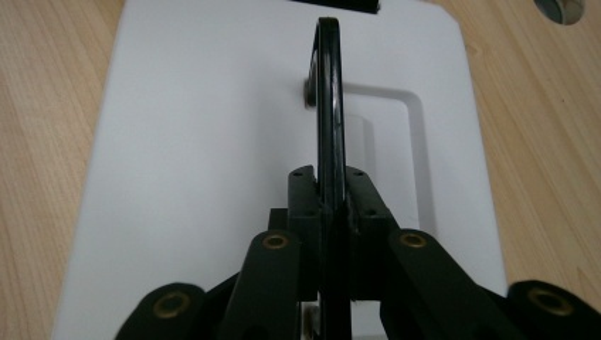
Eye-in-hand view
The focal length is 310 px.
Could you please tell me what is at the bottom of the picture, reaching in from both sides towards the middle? Those are the black jaws of a gripper.
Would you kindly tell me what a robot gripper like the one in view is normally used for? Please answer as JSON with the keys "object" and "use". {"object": "gripper", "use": "grasping and holding objects"}
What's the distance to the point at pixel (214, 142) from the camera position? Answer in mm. 159
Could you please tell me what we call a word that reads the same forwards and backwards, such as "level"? A word that reads the same in both directions is called a palindrome.
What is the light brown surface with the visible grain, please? It appears to be a wooden or wood-effect surface, such as a tabletop.
